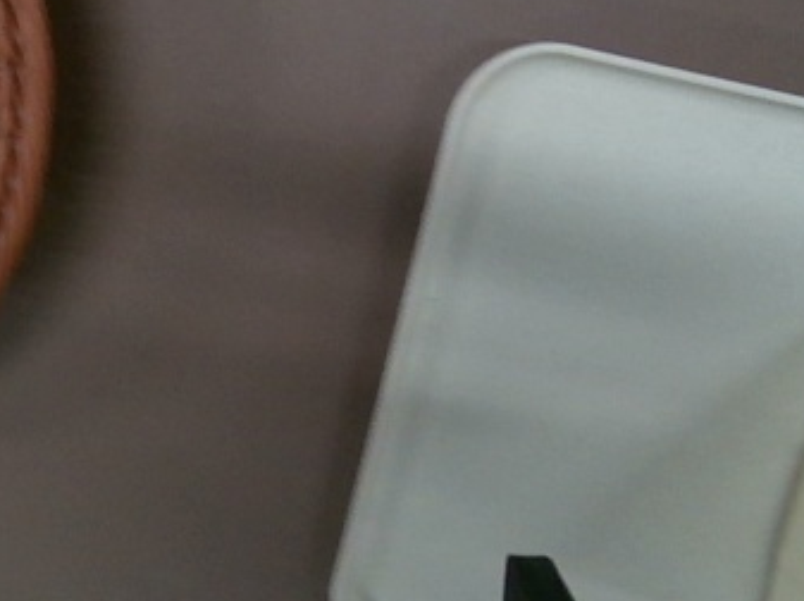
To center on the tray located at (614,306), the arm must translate right.
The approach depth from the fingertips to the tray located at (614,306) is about 7.3 inches.
